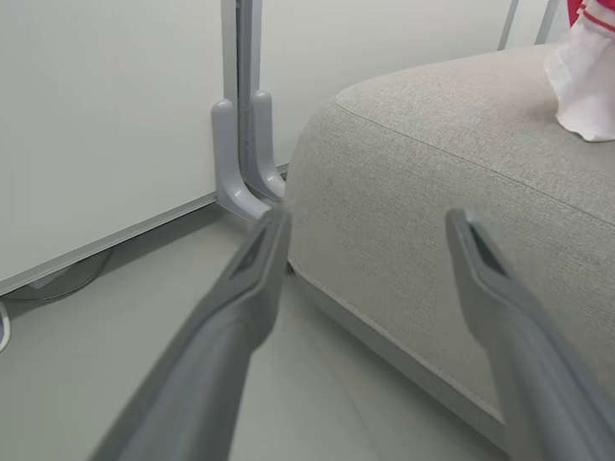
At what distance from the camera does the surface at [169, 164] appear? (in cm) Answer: 66.0cm
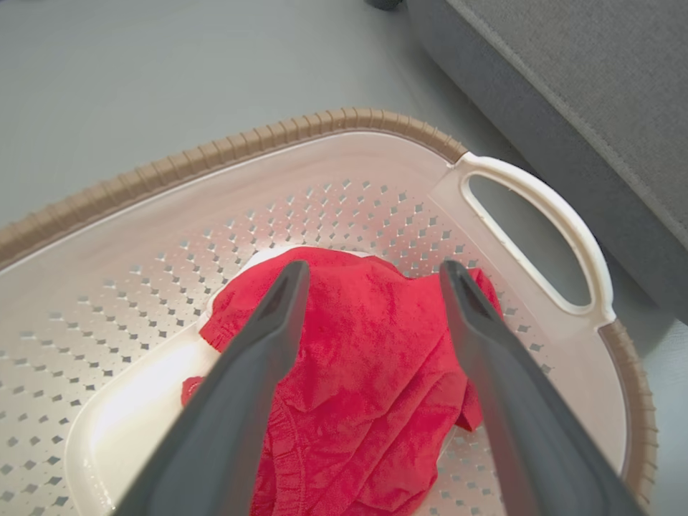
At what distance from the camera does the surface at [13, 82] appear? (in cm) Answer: 35.2cm
